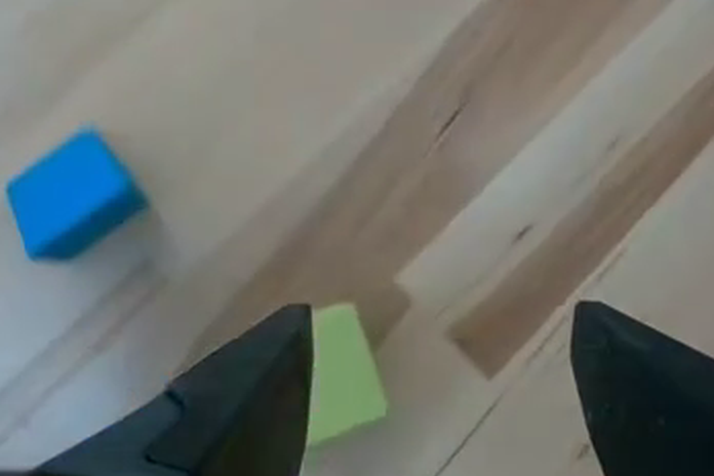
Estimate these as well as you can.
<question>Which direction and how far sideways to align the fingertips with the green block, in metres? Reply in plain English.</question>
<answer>Taken left-right from the claw, the green block is located 0.024 m to the left.</answer>
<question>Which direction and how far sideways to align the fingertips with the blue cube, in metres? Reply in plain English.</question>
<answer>Taken left-right from the claw, the blue cube is located 0.093 m to the left.</answer>
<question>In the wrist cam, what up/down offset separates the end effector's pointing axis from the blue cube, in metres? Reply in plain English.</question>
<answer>The TCP, moving up or down in the tool frame to center on the blue cube, needs to go 0.003 m up.</answer>
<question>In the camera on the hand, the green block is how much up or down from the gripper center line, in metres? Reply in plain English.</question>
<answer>In the wrist view, the vertical jog that puts the tool tip in line with the green block is 0.046 m down.</answer>
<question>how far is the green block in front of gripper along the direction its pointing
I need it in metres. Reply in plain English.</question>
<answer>The forward distance from the fingertips along the gripper's pointing direction to the green block is 0.059 m.</answer>
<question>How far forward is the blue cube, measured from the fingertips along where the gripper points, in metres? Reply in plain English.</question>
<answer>Along where the gripper points, the separation between its tips and the blue cube is 0.069 m.</answer>
